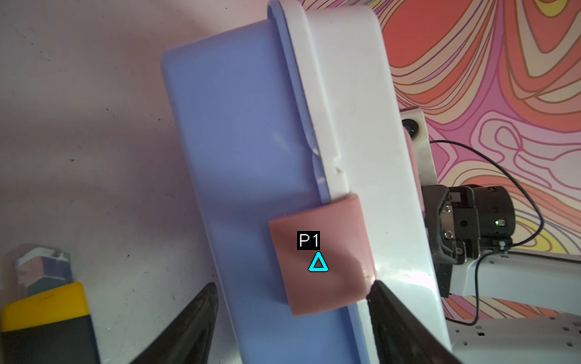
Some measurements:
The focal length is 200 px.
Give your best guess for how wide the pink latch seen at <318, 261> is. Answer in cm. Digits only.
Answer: 4.2
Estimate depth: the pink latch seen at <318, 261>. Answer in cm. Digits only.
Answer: 9.2
